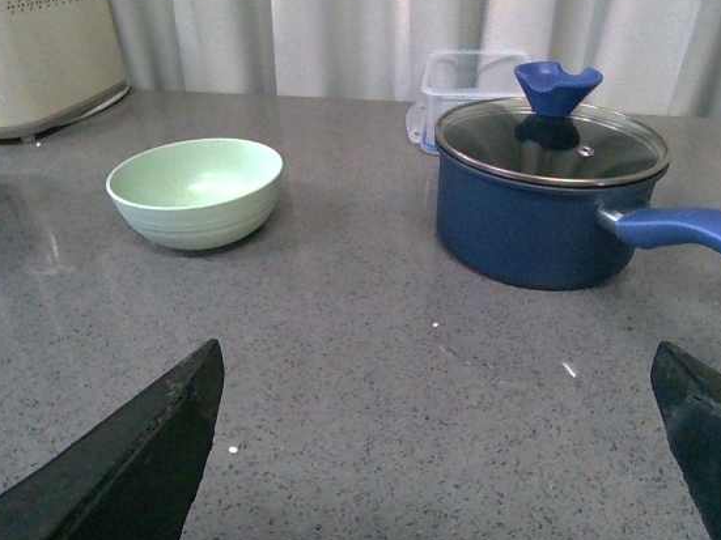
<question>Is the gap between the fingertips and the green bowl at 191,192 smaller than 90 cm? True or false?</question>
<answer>true</answer>
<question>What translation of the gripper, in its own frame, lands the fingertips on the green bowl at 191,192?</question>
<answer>18.6 cm left; 13.2 cm down; 35.4 cm forward</answer>
